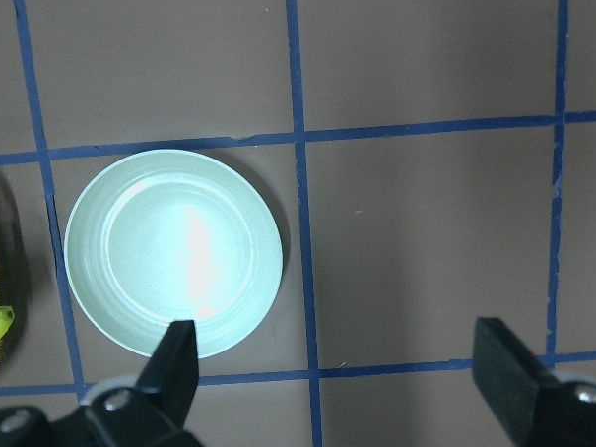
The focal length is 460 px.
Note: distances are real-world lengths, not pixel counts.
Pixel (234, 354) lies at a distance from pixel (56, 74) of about thirty-one centimetres.
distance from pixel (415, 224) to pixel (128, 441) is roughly thirty-nine centimetres
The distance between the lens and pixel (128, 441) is eight centimetres.
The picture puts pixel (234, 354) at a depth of forty-seven centimetres.
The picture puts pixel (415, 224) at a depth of forty-four centimetres.
